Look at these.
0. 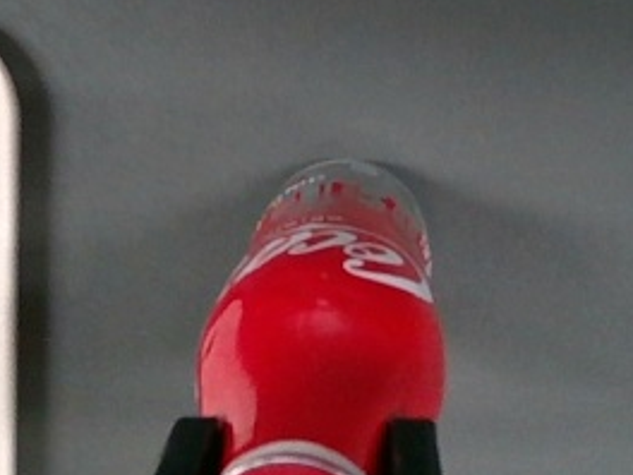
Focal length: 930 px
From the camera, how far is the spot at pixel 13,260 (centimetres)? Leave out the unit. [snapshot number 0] 31.7
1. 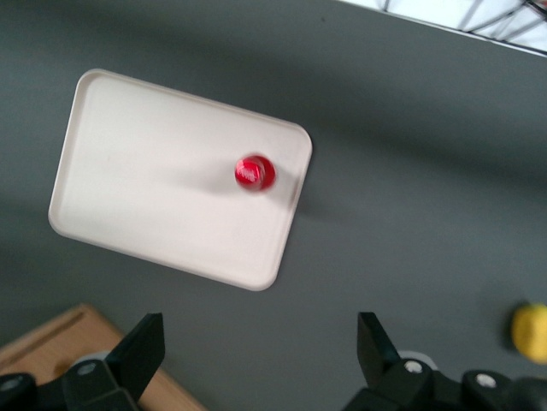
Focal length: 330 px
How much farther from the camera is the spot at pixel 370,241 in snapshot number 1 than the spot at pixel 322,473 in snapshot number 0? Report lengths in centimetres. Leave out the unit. 40.6
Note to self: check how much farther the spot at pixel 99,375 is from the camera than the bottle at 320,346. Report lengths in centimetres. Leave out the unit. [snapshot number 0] 16.7
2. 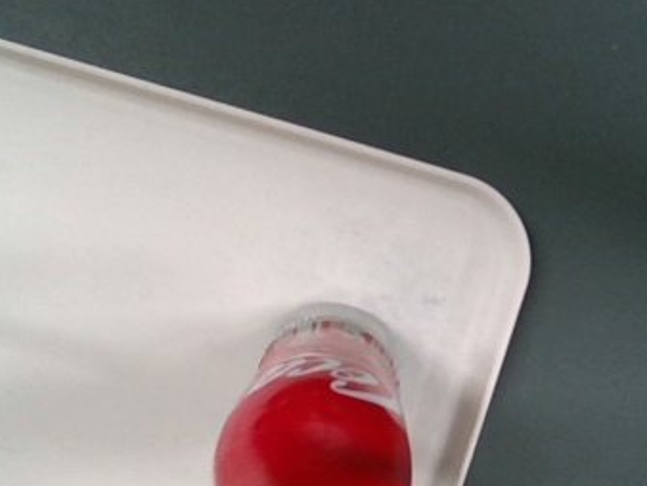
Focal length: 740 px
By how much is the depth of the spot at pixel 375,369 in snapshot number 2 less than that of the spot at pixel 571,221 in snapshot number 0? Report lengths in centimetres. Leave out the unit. 9.5
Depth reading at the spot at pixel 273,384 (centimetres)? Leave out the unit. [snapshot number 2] 17.9
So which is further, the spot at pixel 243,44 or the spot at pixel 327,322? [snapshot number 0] spot at pixel 243,44
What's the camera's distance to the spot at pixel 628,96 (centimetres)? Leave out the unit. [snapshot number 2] 29.2
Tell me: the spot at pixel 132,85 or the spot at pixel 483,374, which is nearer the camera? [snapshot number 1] spot at pixel 483,374
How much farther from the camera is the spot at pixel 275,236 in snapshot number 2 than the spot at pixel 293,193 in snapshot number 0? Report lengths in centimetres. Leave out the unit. 5.0
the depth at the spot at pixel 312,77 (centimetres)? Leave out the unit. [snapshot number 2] 29.7
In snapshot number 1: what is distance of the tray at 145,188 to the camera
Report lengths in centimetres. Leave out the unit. 52.8
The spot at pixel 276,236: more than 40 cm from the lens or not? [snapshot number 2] no
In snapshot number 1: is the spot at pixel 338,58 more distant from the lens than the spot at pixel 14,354 yes
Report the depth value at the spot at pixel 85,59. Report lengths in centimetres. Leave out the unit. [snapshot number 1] 51.2
